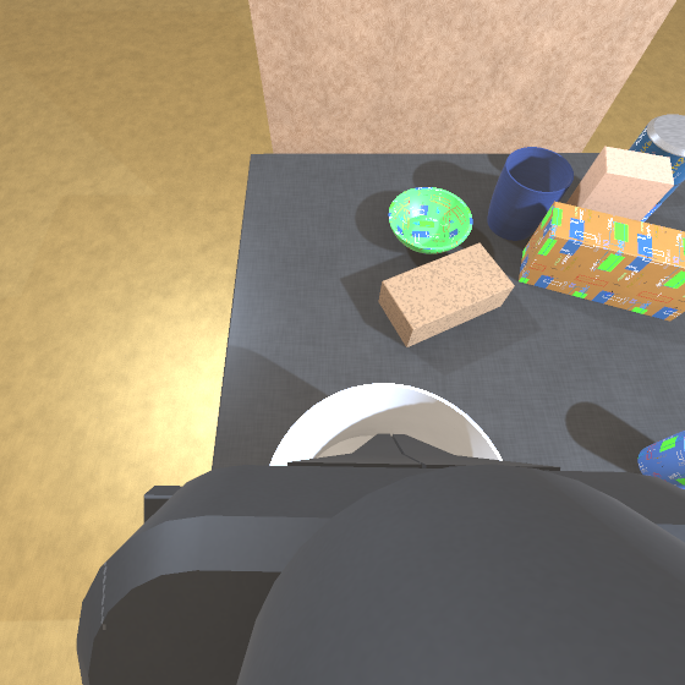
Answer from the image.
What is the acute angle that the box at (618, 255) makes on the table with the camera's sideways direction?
18°
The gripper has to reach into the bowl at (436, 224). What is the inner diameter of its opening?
9.2 cm
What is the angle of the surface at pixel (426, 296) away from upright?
90°
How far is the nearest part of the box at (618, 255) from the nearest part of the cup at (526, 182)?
0.9 cm
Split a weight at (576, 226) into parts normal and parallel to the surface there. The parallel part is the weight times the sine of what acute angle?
0°
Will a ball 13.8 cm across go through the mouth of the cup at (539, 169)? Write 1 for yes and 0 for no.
0
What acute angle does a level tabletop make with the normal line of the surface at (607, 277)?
0°
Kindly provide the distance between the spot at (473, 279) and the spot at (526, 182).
17.6 cm
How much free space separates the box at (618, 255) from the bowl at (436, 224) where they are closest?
7.1 cm
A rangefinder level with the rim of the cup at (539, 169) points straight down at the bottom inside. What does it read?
7.4 cm
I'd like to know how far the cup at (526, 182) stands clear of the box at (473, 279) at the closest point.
5.8 cm
